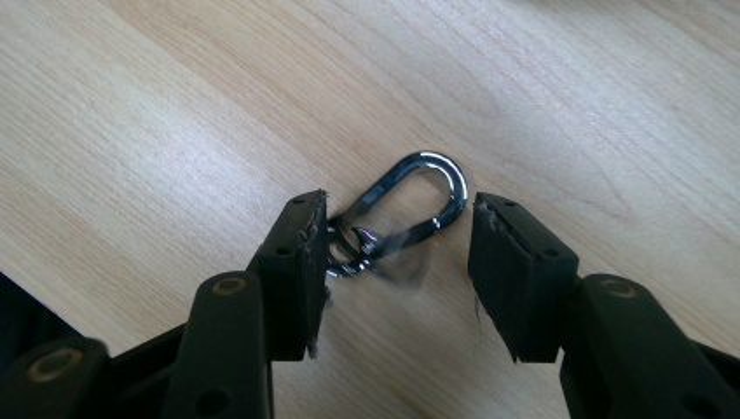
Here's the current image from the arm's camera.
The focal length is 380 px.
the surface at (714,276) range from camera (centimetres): 10.8
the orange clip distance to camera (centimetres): Not in frame
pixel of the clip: (411,213)
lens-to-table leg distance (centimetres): Table leg not visible
